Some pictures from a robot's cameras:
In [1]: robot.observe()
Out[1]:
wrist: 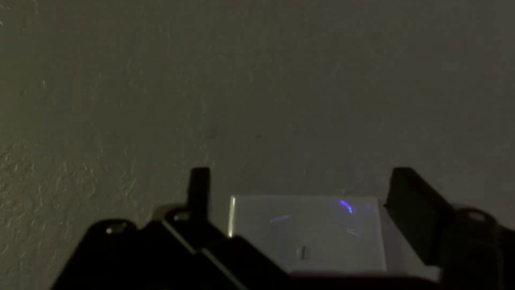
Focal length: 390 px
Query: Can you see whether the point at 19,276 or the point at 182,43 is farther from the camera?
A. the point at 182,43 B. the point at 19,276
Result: A. the point at 182,43
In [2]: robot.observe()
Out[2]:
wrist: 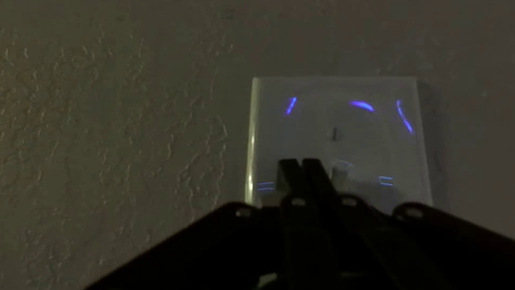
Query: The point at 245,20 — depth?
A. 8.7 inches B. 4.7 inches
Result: A. 8.7 inches
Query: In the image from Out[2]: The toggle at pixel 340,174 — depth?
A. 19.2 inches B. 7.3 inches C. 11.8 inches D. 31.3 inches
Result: B. 7.3 inches
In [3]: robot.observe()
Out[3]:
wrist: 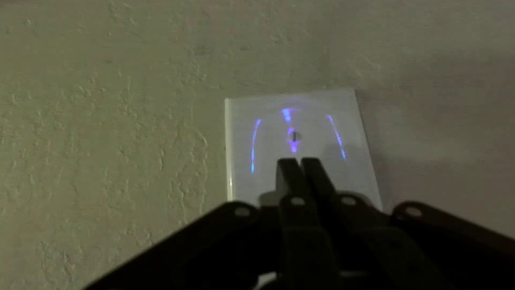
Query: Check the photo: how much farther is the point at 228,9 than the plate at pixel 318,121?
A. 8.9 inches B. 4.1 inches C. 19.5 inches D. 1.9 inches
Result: D. 1.9 inches
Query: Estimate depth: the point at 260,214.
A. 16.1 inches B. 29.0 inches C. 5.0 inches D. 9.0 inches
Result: C. 5.0 inches
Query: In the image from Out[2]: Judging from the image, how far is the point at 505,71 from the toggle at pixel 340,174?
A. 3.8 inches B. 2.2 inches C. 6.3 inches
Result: A. 3.8 inches
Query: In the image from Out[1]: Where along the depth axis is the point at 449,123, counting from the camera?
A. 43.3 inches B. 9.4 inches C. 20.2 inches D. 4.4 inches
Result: B. 9.4 inches
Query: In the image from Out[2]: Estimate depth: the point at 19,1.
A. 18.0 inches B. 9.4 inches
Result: B. 9.4 inches
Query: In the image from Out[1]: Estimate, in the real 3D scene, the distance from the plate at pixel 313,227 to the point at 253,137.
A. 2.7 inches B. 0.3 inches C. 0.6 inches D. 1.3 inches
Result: A. 2.7 inches
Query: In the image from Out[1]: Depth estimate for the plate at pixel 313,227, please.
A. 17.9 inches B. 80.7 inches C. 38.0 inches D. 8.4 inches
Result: D. 8.4 inches
